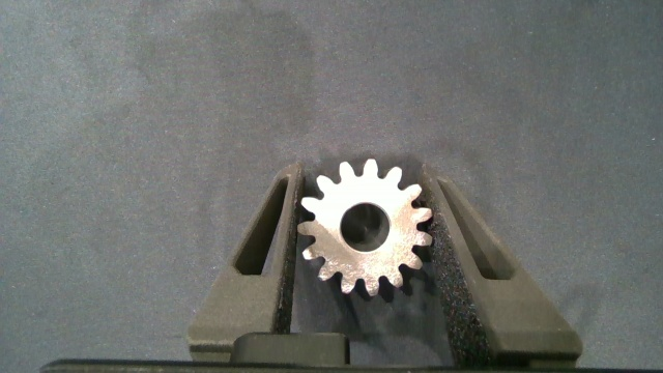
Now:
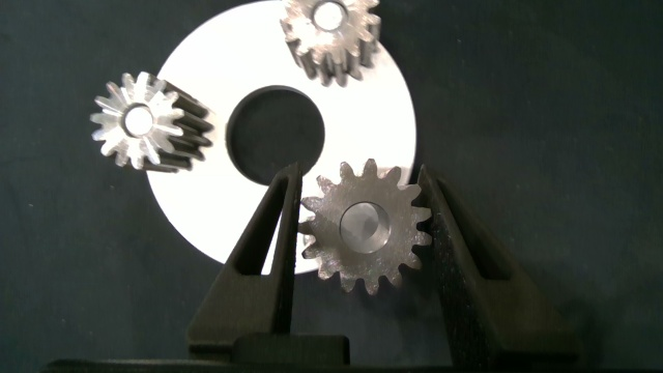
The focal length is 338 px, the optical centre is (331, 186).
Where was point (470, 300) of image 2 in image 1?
on the gripper
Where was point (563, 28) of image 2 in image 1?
out of view
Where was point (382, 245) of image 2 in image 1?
moved
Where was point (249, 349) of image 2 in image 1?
on the gripper
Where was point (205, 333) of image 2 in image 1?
on the gripper
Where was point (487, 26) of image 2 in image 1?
out of view
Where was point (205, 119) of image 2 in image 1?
out of view
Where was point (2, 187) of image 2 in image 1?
out of view
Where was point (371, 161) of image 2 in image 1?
moved
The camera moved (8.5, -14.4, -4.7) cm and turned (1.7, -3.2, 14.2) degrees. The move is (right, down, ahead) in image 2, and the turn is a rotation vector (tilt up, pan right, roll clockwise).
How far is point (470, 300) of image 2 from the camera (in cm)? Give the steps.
Match in image 1: it moves with the camera, so can't triangulate
Depth by eye ≈ 7.5 cm
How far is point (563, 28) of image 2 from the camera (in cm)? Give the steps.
Match in image 1: out of view, so can't triangulate
Depth by eye ≈ 17.2 cm
